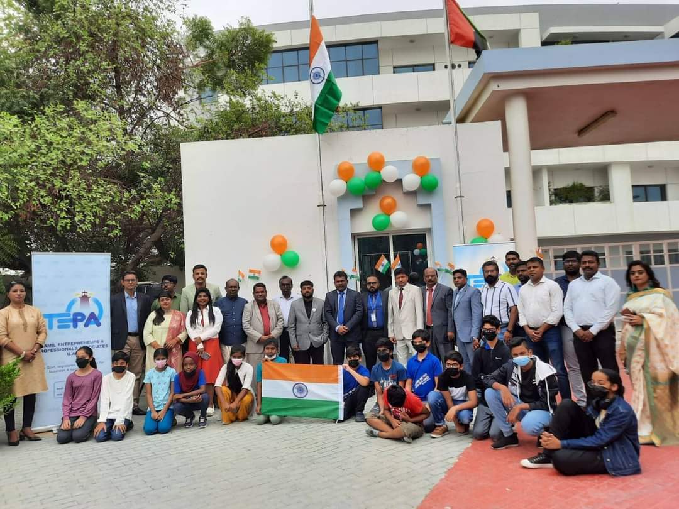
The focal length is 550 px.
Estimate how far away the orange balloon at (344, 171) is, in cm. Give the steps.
Edges: (346, 161), (346, 182)
Physical size ≈ 36.5 cm
Size in pixels = 182 - 161 = 21 px
Distance = focal length · physical size / size in pixels = 550 · 36.5 / 21 = 956.0 cm
